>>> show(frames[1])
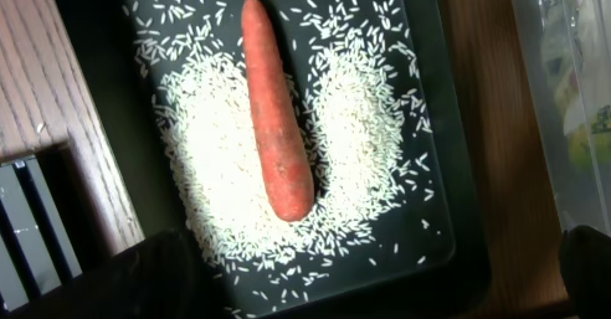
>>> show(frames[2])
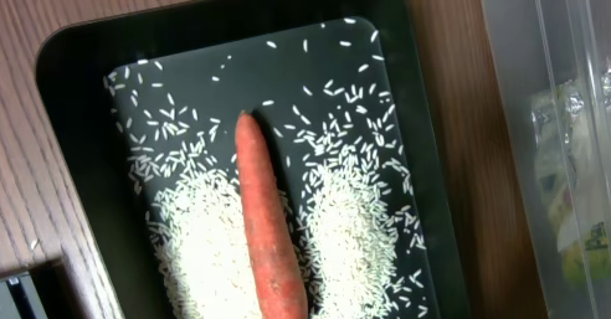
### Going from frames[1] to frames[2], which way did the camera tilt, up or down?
up

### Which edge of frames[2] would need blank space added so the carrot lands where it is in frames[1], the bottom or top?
bottom

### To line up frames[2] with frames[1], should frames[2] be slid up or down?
up

